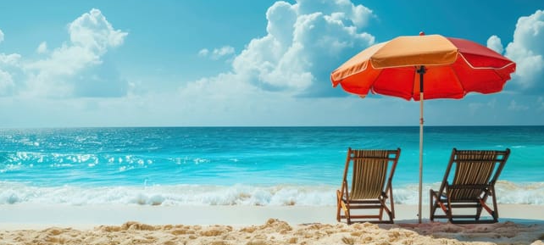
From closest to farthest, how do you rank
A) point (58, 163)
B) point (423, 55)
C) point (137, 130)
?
point (423, 55) → point (58, 163) → point (137, 130)

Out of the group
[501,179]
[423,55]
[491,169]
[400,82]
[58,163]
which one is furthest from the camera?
[58,163]

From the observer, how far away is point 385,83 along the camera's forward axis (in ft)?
18.3

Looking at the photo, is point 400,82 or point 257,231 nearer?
point 257,231

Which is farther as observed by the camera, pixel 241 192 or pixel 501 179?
pixel 501 179

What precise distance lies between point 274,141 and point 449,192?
1010 inches

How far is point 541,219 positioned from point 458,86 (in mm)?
2121

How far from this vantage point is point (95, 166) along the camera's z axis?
49.5 ft

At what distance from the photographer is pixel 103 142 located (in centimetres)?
3406

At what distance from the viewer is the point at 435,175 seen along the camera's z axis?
13056mm

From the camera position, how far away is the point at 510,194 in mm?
7712

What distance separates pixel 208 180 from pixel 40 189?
4561mm

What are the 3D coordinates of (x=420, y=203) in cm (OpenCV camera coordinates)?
(181, 98, 478)

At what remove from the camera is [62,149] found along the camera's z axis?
2746 centimetres

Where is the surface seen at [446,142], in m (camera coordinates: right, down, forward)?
(12.78, 1.50, 28.80)

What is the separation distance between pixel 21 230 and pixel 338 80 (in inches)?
158

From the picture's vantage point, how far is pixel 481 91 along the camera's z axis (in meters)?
5.31

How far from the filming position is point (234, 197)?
23.7 feet

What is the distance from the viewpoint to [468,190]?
4.92 metres

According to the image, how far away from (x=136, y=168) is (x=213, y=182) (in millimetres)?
4669

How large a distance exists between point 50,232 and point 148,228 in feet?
3.16

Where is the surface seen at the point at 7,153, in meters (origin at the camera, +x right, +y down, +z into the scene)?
(-12.51, 1.49, 18.66)

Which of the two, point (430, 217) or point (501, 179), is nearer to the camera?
point (430, 217)
